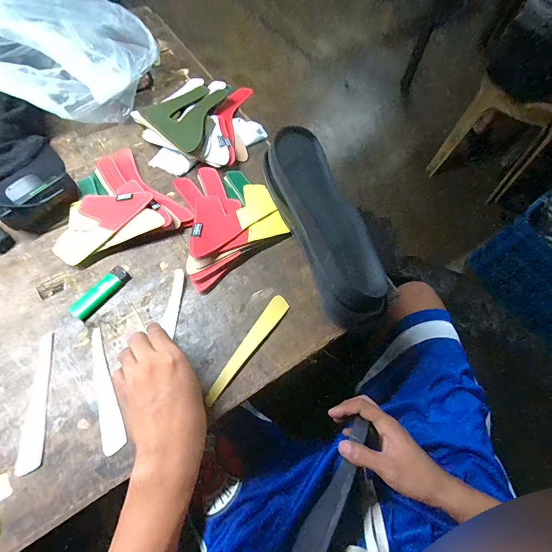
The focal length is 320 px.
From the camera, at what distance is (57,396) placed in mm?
362

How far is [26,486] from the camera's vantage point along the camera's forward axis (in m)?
0.33

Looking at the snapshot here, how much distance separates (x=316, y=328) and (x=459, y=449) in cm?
28.6

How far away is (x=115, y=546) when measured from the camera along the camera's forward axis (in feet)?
0.83

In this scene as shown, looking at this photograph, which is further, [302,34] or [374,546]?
[302,34]

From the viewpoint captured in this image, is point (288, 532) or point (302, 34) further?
point (302, 34)

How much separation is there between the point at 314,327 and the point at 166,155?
367mm

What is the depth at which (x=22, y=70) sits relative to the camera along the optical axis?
47.3 centimetres

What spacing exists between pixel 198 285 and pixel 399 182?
1.27m

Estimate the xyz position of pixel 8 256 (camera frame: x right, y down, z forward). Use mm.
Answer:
(-367, -27, 436)

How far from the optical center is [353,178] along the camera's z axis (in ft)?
5.23

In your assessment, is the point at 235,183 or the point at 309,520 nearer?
the point at 309,520

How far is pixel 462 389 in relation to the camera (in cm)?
49.7

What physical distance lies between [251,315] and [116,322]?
0.17 m

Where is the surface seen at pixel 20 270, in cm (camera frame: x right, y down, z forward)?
(-34.4, -0.7, 42.9)

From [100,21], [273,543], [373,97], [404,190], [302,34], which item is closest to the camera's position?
[273,543]

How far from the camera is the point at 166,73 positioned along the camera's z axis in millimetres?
609

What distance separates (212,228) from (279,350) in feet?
0.62

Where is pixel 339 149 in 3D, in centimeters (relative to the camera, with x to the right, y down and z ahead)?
(30.7, -61.6, 154.9)

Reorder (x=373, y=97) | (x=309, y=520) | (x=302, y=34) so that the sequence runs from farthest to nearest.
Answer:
(x=302, y=34) > (x=373, y=97) > (x=309, y=520)

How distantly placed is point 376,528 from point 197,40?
254.9 centimetres

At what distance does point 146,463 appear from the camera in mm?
270

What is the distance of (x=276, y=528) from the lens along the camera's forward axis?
42.4 cm
